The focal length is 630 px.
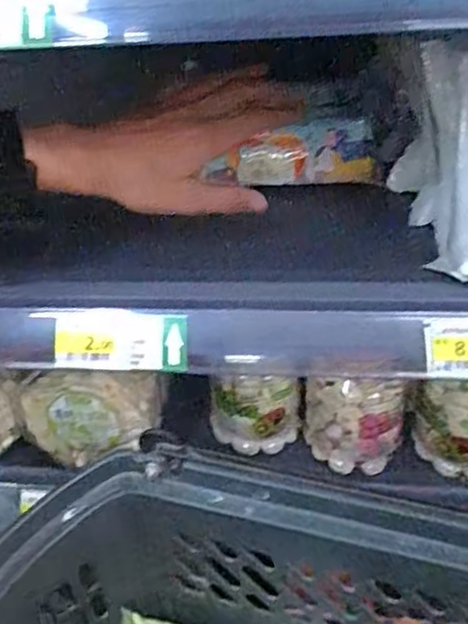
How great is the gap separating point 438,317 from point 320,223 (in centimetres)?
17.2

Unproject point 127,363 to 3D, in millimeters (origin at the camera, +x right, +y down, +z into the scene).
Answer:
(-75, 35, 446)

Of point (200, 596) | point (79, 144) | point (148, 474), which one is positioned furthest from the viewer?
point (200, 596)

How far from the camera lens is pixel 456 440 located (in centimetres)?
54.0

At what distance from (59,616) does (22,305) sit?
0.761ft

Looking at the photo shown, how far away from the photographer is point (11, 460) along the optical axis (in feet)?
1.937

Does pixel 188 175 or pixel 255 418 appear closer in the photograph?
pixel 188 175

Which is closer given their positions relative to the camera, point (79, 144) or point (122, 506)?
point (79, 144)

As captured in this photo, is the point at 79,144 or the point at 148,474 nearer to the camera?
the point at 79,144

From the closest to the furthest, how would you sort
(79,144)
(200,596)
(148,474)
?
1. (79,144)
2. (148,474)
3. (200,596)

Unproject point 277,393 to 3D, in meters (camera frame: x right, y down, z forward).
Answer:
(0.036, 0.067, 0.556)

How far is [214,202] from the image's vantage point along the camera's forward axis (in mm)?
454

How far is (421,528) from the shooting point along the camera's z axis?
45.8cm

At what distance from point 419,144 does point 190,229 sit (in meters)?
0.208

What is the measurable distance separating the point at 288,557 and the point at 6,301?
27.4 cm

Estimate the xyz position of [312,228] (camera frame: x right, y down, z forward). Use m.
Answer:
(0.070, -0.076, 0.572)

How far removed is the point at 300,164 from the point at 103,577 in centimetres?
37.9

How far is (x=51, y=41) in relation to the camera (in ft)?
1.017

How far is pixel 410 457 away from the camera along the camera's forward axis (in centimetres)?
59.0

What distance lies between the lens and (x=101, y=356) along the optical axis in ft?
1.469

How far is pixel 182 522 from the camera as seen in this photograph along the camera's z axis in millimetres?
500

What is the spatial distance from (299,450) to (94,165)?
1.083 ft

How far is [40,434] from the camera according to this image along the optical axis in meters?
0.566
